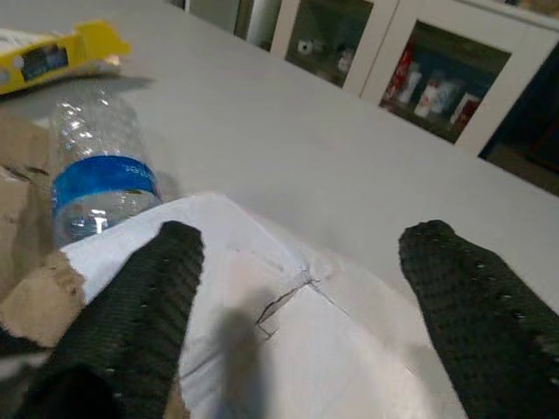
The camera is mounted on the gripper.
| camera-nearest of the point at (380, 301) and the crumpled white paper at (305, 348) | crumpled white paper at (305, 348) |
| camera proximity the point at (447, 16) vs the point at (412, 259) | point at (412, 259) |
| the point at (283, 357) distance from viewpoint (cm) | 13.1 |
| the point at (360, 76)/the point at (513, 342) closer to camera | point at (513, 342) |
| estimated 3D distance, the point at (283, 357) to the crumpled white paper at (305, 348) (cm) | 1.0 |
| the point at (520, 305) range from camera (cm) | 6.3 |
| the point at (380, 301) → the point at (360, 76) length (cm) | 97.7 |
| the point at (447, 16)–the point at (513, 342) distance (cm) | 100.8 |
